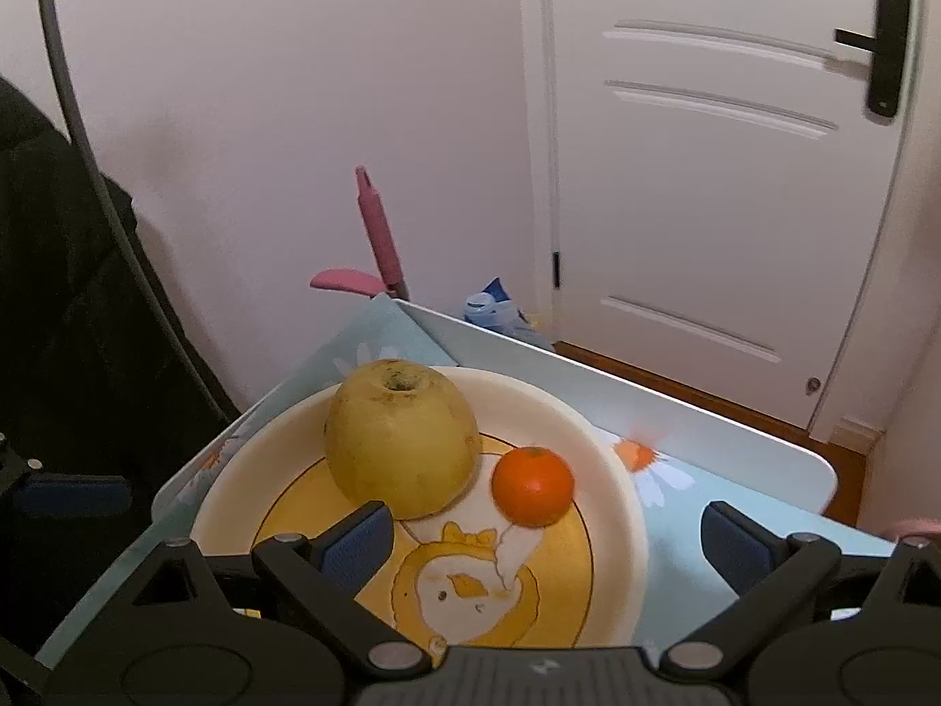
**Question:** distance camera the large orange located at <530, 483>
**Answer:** The camera is 0.213 m from the large orange located at <530, 483>.

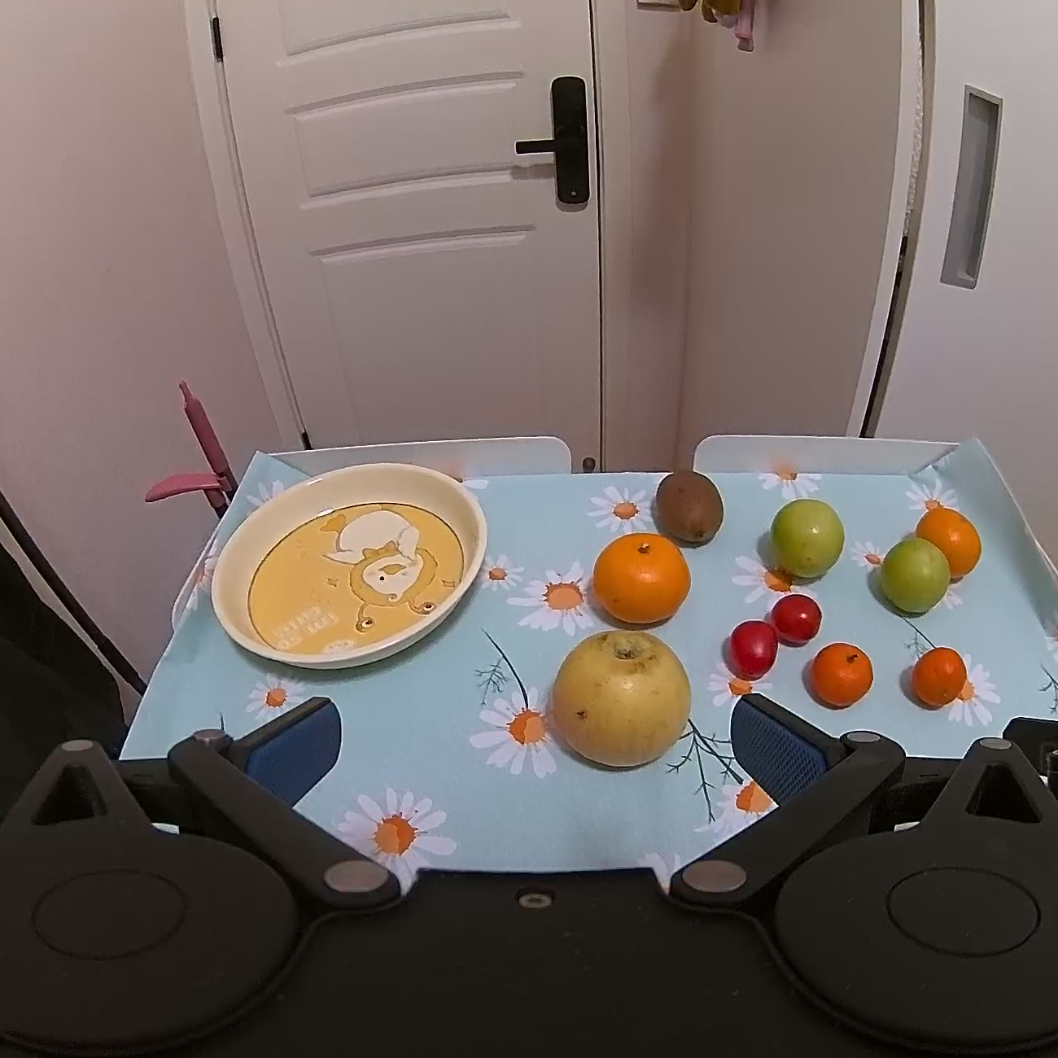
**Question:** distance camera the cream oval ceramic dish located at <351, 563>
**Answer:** The camera is 0.440 m from the cream oval ceramic dish located at <351, 563>.

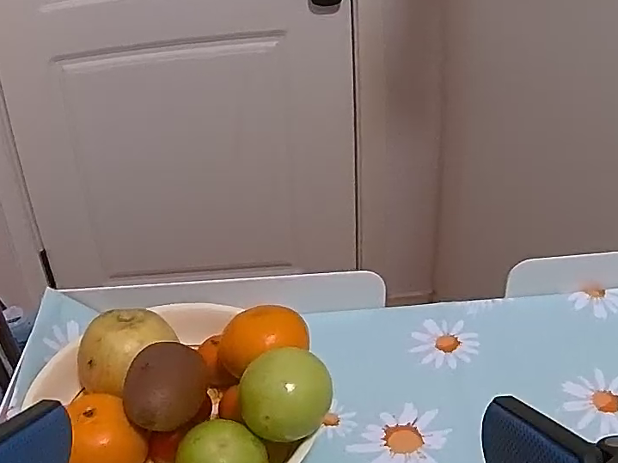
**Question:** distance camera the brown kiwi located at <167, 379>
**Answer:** The camera is 0.370 m from the brown kiwi located at <167, 379>.

